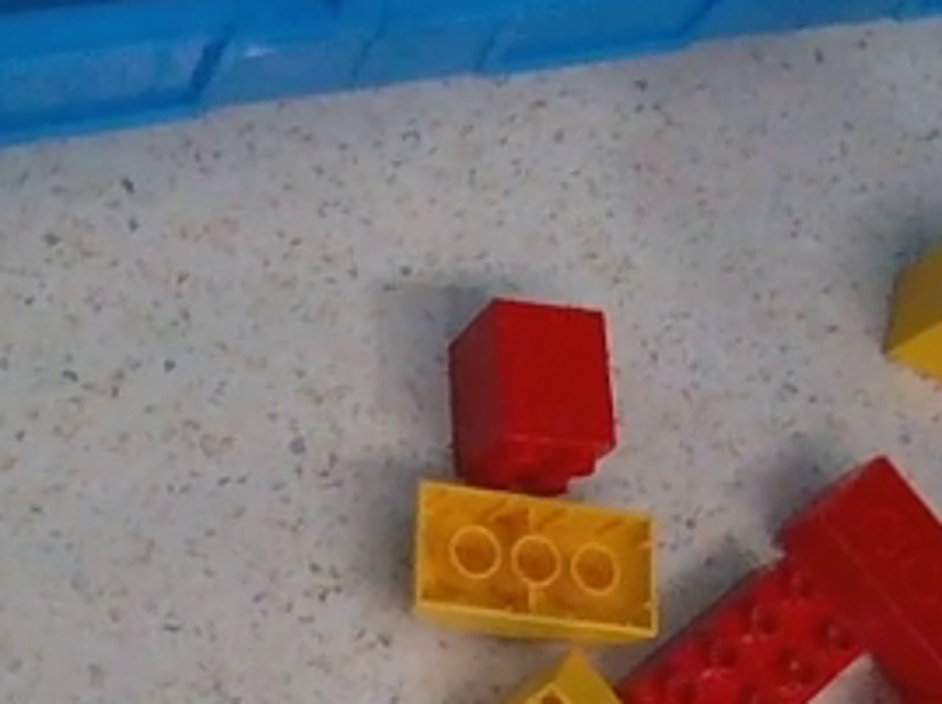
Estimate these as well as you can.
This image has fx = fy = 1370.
What does the yellow lego @ (x=509, y=565) measure across?
A: 2.4 centimetres
B: 3.6 centimetres
Answer: B
Compute the real length of the yellow lego @ (x=509, y=565).
A: 6.2 centimetres
B: 13.2 centimetres
Answer: A
What's the z-distance of the red lego @ (x=929, y=618) from the camera?
A: 36.6 centimetres
B: 17.5 centimetres
C: 76.6 centimetres
Answer: A
Depth of the yellow lego @ (x=509, y=565) from the viewer?
A: 5.2 centimetres
B: 18.1 centimetres
C: 9.7 centimetres
D: 33.6 centimetres
Answer: D
